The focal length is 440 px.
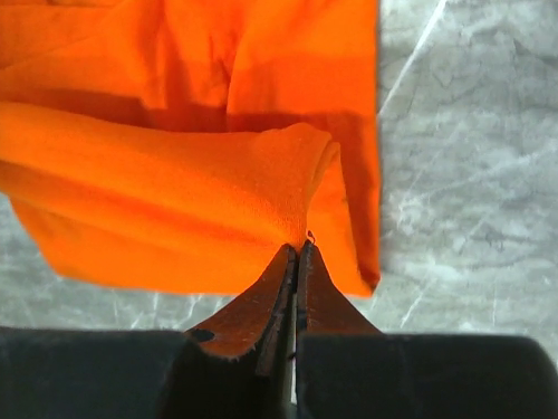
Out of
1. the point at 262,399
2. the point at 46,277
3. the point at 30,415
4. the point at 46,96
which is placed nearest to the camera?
the point at 30,415

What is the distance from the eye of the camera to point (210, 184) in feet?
0.59

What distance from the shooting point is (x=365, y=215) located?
233 millimetres

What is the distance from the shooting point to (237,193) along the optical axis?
0.17 m

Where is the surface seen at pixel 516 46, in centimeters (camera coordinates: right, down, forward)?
(9.7, -6.7, 17.0)

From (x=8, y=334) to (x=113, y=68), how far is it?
0.699 ft

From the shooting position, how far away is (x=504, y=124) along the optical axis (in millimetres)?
189

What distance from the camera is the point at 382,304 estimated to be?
27.4 centimetres

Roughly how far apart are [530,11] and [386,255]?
142 millimetres

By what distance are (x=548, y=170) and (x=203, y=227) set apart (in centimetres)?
16.1

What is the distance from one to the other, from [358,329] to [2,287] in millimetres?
424

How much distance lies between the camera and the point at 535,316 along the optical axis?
24.1 centimetres

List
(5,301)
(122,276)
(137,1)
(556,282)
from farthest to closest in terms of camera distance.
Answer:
(5,301), (122,276), (556,282), (137,1)

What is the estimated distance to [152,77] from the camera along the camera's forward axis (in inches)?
8.48

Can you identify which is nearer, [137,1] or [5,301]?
[137,1]

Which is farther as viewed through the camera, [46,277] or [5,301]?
[5,301]

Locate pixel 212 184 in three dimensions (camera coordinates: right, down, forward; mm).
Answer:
(-27, -10, 181)

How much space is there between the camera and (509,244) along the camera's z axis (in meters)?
0.22

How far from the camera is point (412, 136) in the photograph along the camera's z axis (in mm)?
207

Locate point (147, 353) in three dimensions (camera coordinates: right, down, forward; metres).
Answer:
(-0.010, 0.011, 0.034)

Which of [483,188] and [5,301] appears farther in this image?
[5,301]

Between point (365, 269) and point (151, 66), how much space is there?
15.6cm

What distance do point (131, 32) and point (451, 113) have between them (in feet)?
0.50
